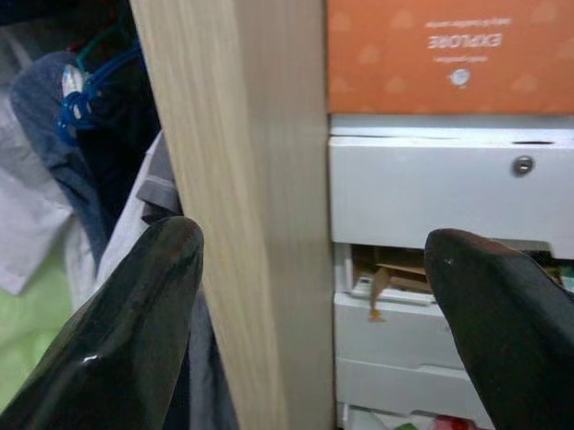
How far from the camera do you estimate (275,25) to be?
21.3 centimetres

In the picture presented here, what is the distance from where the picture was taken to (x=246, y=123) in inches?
6.87

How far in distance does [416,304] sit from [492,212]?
0.19 metres

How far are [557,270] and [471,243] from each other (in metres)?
0.50

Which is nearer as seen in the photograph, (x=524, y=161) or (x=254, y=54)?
(x=254, y=54)

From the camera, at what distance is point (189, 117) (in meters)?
0.18

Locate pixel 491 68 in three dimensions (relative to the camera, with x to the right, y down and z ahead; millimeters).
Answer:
(201, -144, 367)

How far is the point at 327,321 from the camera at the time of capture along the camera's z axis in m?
0.55

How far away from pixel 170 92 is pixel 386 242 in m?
0.37

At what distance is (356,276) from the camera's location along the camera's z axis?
56.9cm

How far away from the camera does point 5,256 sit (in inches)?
18.22

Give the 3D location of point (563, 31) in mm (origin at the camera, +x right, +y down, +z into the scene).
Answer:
(250, -166, 338)

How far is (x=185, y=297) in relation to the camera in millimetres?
84

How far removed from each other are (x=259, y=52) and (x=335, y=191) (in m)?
0.29

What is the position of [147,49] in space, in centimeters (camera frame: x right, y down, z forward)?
(-6.0, -7.1, 16.2)

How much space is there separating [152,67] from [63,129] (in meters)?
0.29

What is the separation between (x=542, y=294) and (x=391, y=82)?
0.37 m

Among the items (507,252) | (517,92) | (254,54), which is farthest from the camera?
(517,92)

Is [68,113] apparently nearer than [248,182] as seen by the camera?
No

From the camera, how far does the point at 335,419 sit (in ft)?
2.43

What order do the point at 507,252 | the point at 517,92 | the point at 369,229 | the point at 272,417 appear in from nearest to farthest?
the point at 507,252 < the point at 272,417 < the point at 517,92 < the point at 369,229

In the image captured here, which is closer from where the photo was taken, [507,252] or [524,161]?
[507,252]

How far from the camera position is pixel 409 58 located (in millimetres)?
379
